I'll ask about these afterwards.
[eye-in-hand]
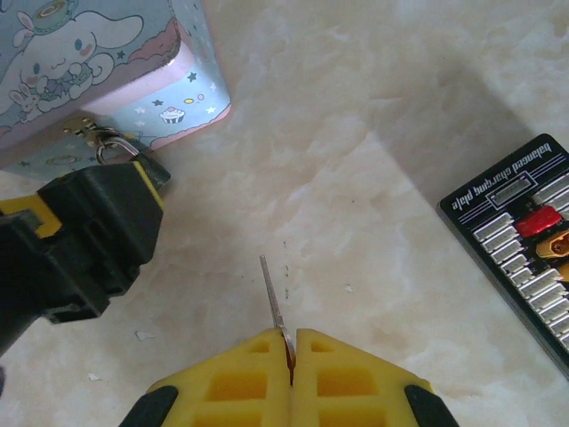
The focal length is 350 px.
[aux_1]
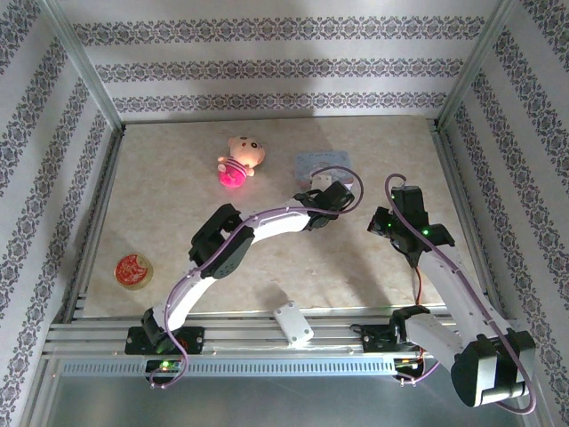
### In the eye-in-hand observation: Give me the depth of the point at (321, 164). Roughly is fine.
236 mm

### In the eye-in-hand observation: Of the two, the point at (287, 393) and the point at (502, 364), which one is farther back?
The point at (502, 364)

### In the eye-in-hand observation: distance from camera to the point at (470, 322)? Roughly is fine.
195 mm

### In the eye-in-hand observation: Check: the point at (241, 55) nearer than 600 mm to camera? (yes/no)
Yes

